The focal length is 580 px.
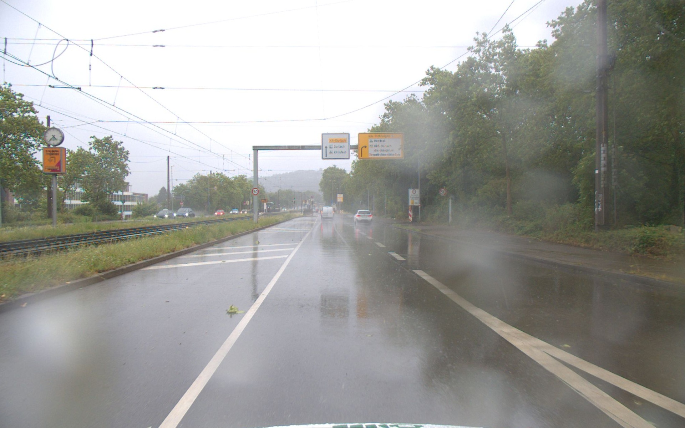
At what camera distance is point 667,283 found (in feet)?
39.8

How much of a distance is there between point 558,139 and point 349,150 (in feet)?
51.2

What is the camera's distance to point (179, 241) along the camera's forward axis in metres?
17.9

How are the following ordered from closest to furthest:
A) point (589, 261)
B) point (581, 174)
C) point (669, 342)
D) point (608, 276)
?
point (669, 342)
point (608, 276)
point (589, 261)
point (581, 174)

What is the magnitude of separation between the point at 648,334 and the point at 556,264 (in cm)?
944

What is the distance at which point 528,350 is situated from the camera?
21.3 ft

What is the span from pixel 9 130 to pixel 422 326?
140 feet

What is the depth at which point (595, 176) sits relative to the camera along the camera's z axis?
23.7 metres

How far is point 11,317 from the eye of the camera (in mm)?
8283

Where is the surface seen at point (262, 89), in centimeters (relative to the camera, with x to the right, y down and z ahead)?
(-664, -896, 4475)

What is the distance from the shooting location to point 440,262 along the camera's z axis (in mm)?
46593

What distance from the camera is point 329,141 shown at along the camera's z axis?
45.8 m

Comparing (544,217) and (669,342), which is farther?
(544,217)

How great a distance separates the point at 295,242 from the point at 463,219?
44.4 feet

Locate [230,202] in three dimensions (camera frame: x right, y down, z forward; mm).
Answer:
(-9350, -630, 45840)

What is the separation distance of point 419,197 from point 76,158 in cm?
4128

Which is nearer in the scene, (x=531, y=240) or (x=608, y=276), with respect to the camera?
(x=608, y=276)

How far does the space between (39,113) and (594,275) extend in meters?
59.2

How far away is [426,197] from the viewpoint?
2267 inches

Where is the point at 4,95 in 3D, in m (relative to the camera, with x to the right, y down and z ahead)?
(-33.63, -10.74, 56.44)

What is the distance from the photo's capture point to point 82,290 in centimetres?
1054

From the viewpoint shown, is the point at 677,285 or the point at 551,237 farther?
the point at 551,237

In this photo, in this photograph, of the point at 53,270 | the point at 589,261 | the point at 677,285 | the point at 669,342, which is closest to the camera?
the point at 669,342
